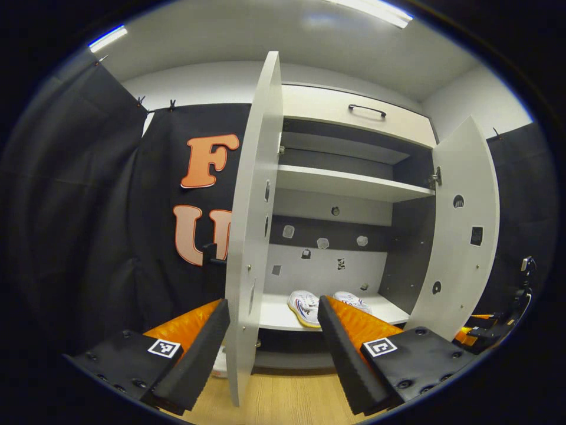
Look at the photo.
Q: Which is closer to where the photo was taken from, the surface at (391, 131) or the surface at (117, 203)?
A: The surface at (391, 131)
Q: Distance of the shoe cabinet at (356, 112) from the lens? No need to be exact. Say it as you would aloud.
A: Forty-five centimetres
Q: What's the distance to the surface at (134, 111) from the camera position? No need to be exact. Say it as you would aloud.
A: Sixty-eight centimetres
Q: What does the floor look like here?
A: The floor is a light, wood-look surface.
Q: What's the depth to the surface at (347, 334)? No need to be exact. Say it as you would aloud.
A: Eight centimetres
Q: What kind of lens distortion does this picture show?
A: It has a strong fisheye look, with a curved view and dark corners.
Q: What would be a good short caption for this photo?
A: Robot gripper facing an open cabinet
